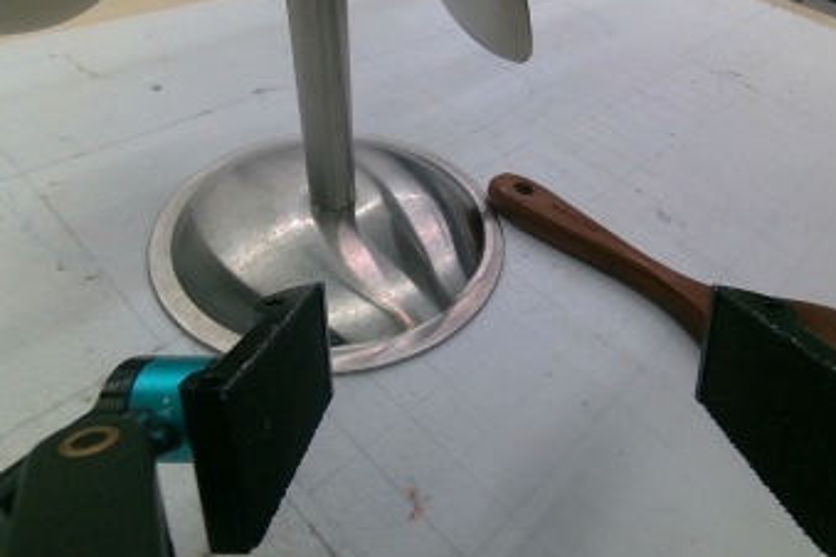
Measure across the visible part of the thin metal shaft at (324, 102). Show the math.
Real size ≈ 1.7 cm
Edges: (299, 104), (348, 101)
Apparent size = √((348 − 299)² + (104 − 101)²) = 49 px
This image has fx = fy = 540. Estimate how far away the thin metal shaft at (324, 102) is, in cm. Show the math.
Depth = focal length × real size / apparent size = 540 × 1.7 / 49 = 18.7 cm
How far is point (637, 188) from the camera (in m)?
0.29
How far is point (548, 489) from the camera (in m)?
0.17
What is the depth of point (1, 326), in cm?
18.7
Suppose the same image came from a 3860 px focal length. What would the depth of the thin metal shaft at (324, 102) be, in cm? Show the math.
Depth = focal length × real size / apparent size = 3860 × 1.7 / 49 = 133.9 cm
